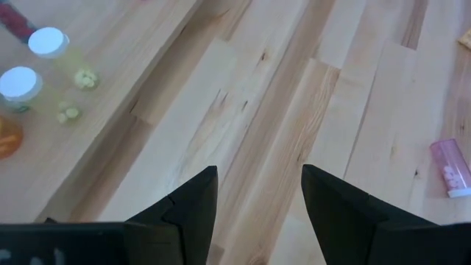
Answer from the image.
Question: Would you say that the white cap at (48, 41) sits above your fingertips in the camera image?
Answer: yes

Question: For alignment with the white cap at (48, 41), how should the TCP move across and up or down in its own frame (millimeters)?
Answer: left 163, then up 61

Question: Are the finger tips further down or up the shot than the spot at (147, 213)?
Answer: up

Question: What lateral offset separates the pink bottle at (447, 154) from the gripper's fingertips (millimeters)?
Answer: right 236

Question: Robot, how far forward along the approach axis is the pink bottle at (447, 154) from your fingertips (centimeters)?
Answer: 15.8

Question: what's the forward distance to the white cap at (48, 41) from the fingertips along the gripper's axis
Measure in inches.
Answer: 4.2

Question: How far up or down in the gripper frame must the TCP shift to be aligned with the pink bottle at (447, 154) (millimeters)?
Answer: down 62

